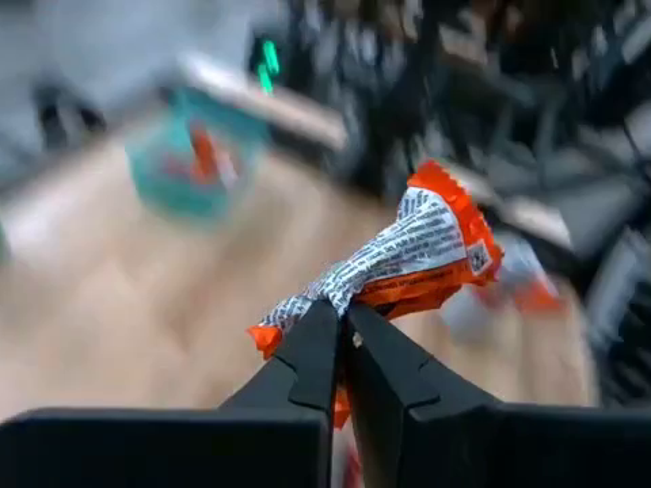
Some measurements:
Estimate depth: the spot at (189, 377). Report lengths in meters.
approximately 0.398 m

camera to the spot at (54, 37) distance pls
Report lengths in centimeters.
approximately 252.5 cm

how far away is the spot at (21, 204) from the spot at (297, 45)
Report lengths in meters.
approximately 1.532 m

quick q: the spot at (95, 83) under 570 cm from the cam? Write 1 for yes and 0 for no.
1

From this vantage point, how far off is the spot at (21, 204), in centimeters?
approximately 47.7 cm

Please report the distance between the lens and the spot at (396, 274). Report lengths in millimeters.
approximately 115 mm

